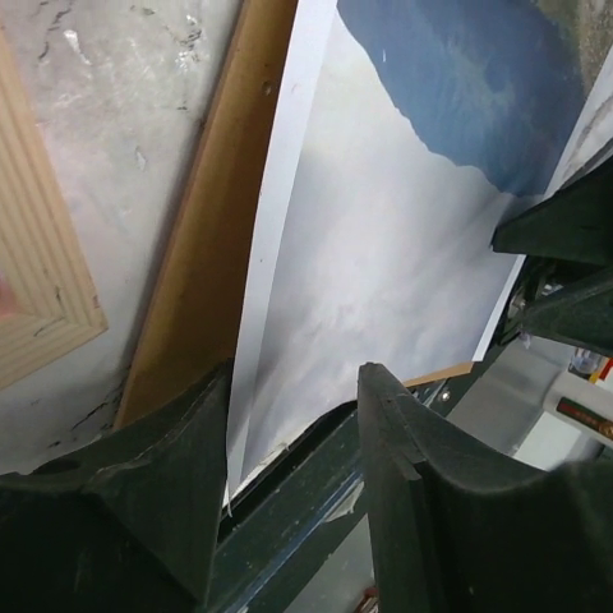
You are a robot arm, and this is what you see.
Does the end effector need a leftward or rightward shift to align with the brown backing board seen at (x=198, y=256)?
left

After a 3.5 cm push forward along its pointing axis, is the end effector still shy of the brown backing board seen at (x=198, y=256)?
Nope.

